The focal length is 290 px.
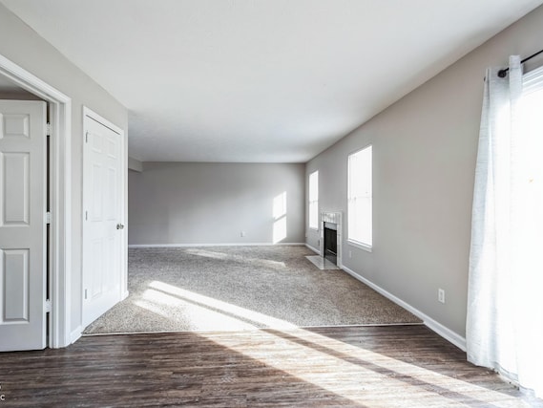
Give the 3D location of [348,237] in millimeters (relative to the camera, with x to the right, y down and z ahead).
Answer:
(1312, 569, 4959)

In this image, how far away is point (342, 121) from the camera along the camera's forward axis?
423cm

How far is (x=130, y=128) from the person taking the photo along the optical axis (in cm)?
458

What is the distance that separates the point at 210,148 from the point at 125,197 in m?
2.91

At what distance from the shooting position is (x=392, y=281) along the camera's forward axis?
11.5 feet

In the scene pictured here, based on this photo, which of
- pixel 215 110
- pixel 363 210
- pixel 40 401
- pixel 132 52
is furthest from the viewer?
pixel 363 210

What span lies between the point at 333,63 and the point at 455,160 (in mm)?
1314

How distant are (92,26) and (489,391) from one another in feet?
11.4

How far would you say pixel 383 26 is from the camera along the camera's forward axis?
1966 millimetres

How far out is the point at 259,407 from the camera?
1.67 meters

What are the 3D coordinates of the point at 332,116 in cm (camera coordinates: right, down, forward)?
(82, -119, 394)

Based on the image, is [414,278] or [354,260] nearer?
[414,278]

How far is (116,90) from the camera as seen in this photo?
3.02 meters

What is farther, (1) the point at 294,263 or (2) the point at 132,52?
(1) the point at 294,263

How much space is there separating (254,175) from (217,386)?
676 cm

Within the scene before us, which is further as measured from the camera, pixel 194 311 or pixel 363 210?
pixel 363 210

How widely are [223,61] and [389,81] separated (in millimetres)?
1608

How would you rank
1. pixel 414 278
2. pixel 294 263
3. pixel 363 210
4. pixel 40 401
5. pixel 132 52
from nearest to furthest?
pixel 40 401
pixel 132 52
pixel 414 278
pixel 363 210
pixel 294 263

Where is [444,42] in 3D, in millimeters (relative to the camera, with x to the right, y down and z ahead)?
(1277, -1194, 2169)

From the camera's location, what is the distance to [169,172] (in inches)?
319

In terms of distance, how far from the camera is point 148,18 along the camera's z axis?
1.85m

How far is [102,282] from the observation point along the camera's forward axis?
301cm

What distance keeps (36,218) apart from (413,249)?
347cm
